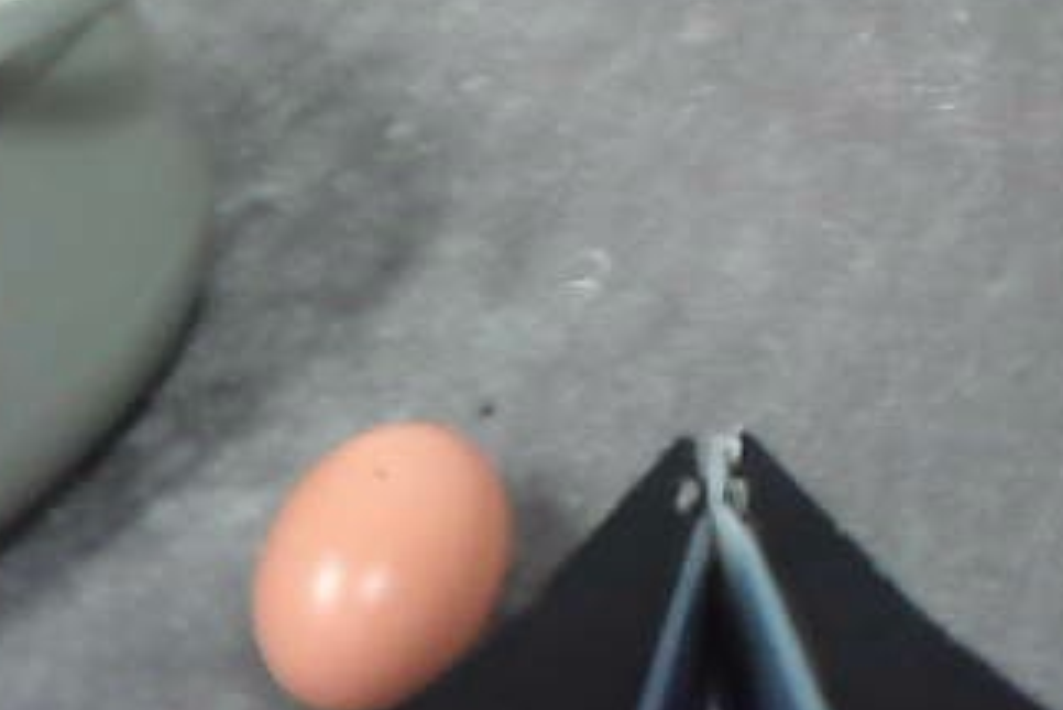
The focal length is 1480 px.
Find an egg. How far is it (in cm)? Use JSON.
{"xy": [384, 556], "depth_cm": 26.2}
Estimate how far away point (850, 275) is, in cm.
36.0
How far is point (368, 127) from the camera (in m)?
0.47
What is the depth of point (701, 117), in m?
0.44
